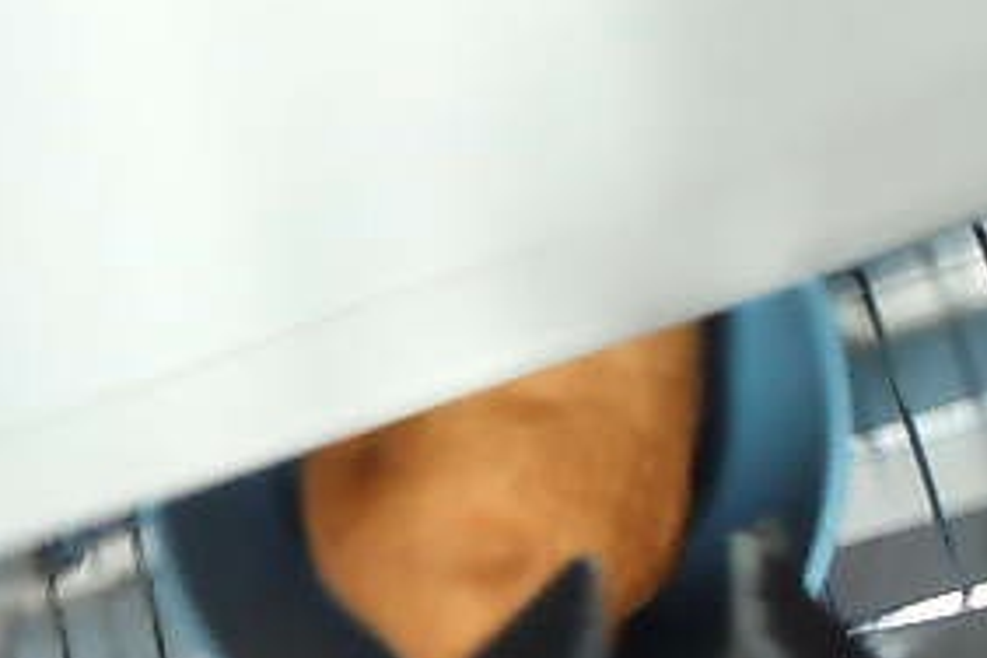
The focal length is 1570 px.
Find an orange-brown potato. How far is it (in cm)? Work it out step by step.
Pixel: (442, 512)
Endpoints: (328, 582), (690, 462)
Span in pixels = √((690 − 328)² + (582 − 462)²) = 381 px
True span ≈ 6.5 cm
Distance = focal length × true span / span in pixels = 1570 × 6.5 / 381 = 26.8 cm
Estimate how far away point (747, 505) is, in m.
0.27
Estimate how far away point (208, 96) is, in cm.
18.0
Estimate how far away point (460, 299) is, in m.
0.17
